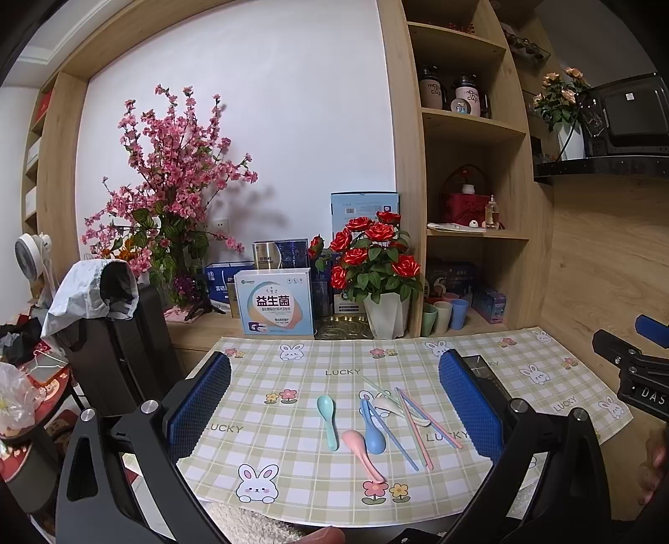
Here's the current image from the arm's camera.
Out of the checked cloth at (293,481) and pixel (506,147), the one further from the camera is pixel (506,147).
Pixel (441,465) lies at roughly 33.7 cm from the camera.
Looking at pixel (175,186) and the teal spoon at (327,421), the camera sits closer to the teal spoon at (327,421).
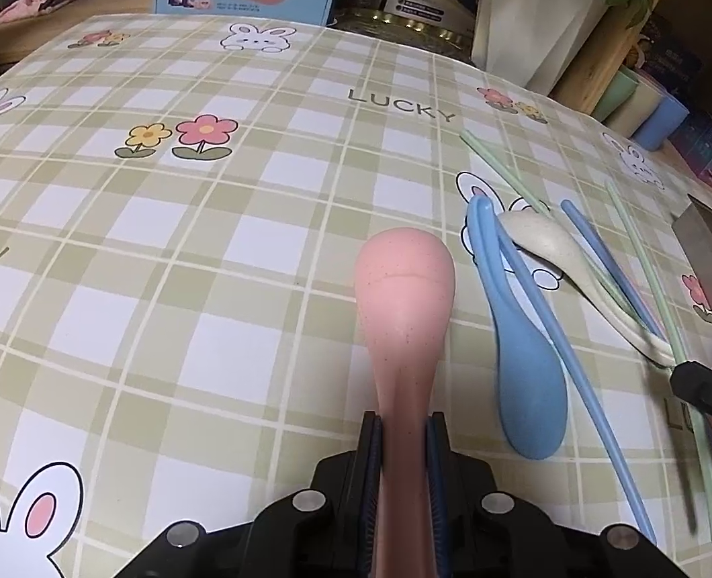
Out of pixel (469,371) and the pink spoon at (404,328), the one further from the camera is pixel (469,371).
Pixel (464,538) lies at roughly 6.4 cm from the camera.
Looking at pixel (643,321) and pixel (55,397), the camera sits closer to pixel (55,397).
